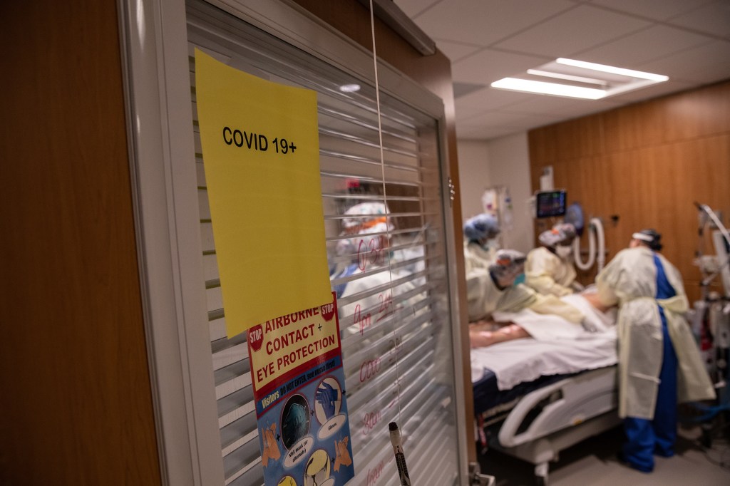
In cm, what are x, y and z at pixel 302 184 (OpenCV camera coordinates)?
(-10, -9, 71)

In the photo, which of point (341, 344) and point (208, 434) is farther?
point (341, 344)

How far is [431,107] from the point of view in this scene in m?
1.20

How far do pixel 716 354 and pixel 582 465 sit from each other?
130cm

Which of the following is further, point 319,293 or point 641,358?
point 641,358

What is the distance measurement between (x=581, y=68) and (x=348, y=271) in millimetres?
3174

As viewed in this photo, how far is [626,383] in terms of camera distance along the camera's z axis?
9.98ft

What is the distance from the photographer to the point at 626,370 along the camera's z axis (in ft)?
10.0

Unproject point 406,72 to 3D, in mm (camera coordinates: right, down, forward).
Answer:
(101, -412, 1081)

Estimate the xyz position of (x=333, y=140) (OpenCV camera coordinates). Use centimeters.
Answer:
(-6, -20, 88)

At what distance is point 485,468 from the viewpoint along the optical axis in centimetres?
325

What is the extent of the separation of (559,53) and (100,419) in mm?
3119

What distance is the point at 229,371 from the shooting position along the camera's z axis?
2.05 feet

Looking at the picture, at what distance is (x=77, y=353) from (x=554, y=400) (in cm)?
289

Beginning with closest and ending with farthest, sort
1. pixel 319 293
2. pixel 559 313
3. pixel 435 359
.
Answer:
pixel 319 293
pixel 435 359
pixel 559 313

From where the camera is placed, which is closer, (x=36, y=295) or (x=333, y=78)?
(x=36, y=295)

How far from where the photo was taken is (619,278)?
11.0 feet

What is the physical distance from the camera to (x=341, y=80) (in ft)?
2.81

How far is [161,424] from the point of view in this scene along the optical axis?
49 centimetres

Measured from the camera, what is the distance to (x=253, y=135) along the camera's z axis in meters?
0.62

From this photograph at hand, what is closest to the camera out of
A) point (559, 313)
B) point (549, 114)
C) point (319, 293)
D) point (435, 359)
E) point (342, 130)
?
point (319, 293)

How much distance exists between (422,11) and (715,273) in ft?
9.82

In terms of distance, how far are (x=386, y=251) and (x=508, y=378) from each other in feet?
6.34
